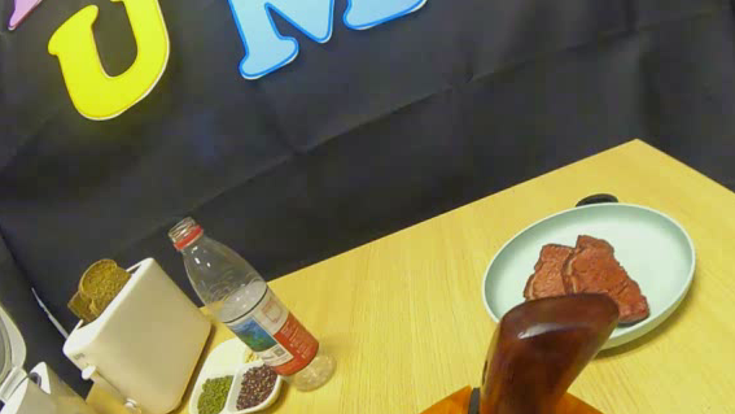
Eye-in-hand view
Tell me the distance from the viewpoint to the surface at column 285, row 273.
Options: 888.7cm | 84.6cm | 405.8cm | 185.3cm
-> 84.6cm
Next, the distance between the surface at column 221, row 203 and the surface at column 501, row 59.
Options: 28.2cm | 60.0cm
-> 60.0cm
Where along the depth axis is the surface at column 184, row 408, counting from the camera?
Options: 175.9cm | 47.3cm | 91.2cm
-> 47.3cm
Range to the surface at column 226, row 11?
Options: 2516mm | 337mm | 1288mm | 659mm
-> 659mm
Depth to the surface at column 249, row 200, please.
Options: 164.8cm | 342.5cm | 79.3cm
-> 79.3cm
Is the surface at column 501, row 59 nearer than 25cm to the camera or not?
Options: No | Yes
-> No
